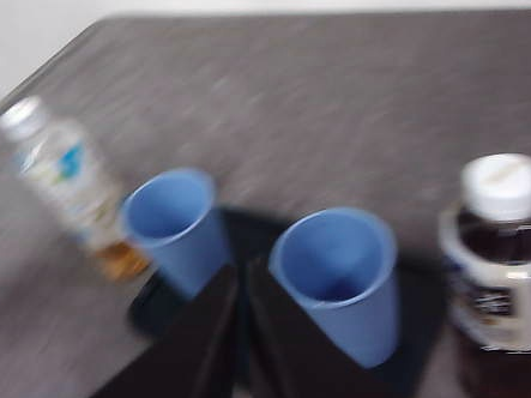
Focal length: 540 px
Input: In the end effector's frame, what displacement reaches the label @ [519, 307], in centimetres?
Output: Right by 13.8 cm, down by 9.7 cm and forward by 11.8 cm.
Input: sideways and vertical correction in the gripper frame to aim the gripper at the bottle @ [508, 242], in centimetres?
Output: Right by 12.7 cm and down by 6.2 cm.
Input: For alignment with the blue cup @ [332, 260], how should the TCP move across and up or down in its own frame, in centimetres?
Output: Right by 6.9 cm and down by 15.2 cm.
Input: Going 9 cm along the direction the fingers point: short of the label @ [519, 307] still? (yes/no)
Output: Yes.
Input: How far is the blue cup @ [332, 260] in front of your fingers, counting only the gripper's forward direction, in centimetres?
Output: 24.5 cm.
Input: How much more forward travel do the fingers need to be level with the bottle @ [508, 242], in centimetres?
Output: 12.0 cm.
